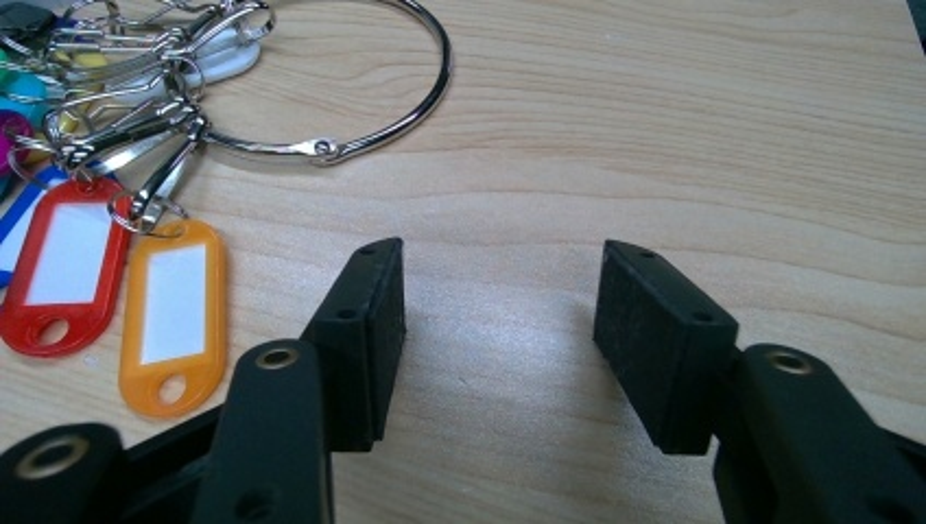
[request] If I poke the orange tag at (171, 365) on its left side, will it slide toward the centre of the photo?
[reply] Yes
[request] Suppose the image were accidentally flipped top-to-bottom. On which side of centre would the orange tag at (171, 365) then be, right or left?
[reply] Left
